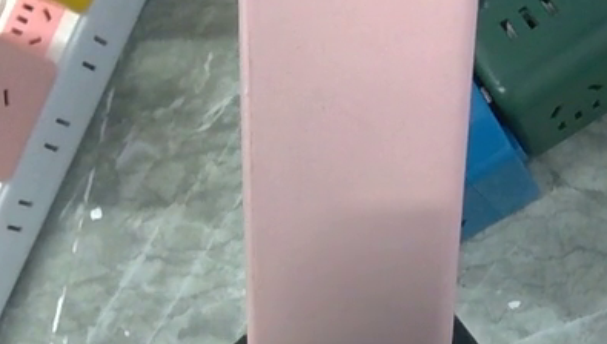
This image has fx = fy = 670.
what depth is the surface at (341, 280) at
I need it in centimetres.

Approximately 8.3 centimetres

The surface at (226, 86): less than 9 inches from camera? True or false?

False

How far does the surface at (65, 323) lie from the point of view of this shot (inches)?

Approximately 12.8 inches

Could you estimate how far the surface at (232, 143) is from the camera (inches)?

Approximately 11.9 inches

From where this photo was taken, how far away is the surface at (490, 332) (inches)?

Approximately 9.0 inches

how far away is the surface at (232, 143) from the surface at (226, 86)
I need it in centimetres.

Approximately 2.8 centimetres

